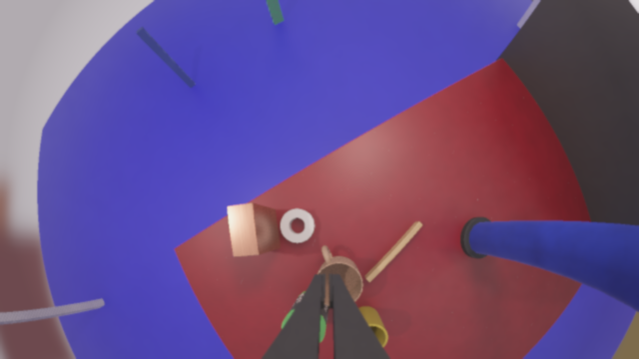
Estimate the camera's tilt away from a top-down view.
13 degrees
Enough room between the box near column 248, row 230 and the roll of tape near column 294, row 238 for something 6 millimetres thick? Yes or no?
yes
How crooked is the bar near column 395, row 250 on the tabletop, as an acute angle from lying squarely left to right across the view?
45 degrees
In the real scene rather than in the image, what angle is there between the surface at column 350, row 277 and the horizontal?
1 degree
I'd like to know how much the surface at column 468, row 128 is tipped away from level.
0 degrees
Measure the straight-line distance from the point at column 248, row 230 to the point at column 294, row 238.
120 millimetres
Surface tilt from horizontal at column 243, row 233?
0 degrees
